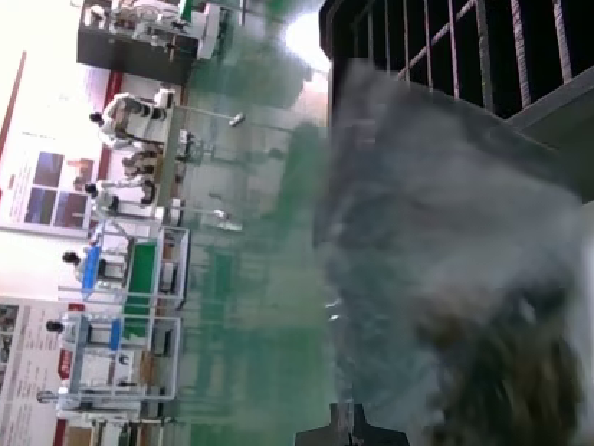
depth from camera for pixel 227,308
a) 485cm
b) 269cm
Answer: a
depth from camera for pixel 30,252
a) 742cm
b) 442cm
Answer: a
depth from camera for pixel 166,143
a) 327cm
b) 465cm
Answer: b
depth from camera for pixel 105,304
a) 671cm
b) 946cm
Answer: a
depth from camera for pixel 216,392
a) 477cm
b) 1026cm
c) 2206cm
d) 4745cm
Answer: a
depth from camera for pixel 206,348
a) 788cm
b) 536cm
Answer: b
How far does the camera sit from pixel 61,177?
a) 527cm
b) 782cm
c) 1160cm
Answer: b
